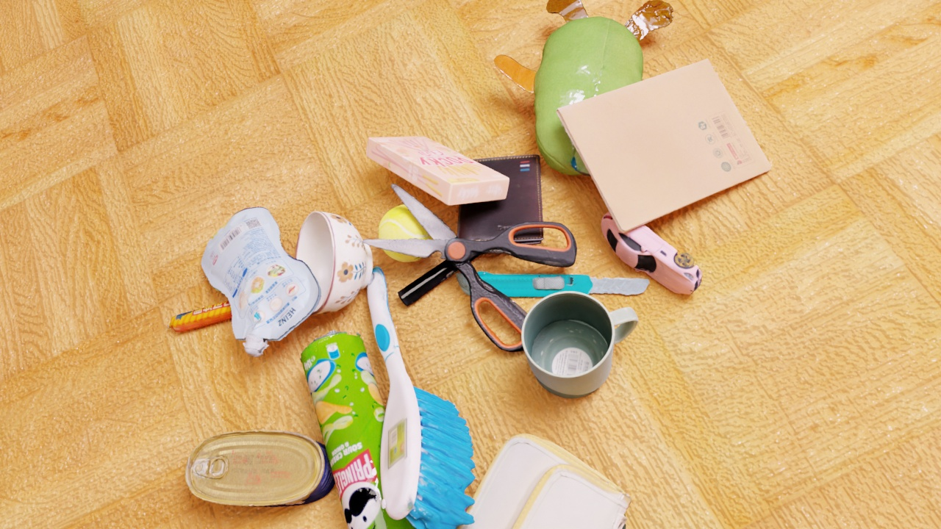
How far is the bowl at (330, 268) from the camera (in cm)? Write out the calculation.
Edges: (334, 213), (334, 311)
True span across the line of sight ~ 10.9 cm
Apparent span = 311 - 213 = 98 px
Focal length ~ 670 px
Depth = focal length * true span / apparent span = 670 * 10.9 / 98 = 74.5 cm
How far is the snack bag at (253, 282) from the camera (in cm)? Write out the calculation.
Edges: (220, 228), (292, 330)
True span across the line of sight ~ 14.0 cm
Apparent span = sqrt((292 - 220)**2 + (330 - 228)**2) = 125 px
Depth = focal length * true span / apparent span = 670 * 14.0 / 125 = 75.0 cm
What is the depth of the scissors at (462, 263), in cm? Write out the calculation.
Edges: (394, 184), (564, 266)
True span across the line of sight ~ 20.2 cm
Apparent span = sqrt((564 - 394)**2 + (266 - 184)**2) = 189 px
Depth = focal length * true span / apparent span = 670 * 20.2 / 189 = 71.6 cm
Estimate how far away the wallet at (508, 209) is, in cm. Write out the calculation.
Edges: (531, 154), (531, 243)
True span across the line of sight ~ 10.1 cm
Apparent span = 243 - 154 = 89 px
Depth = focal length * true span / apparent span = 670 * 10.1 / 89 = 76.0 cm
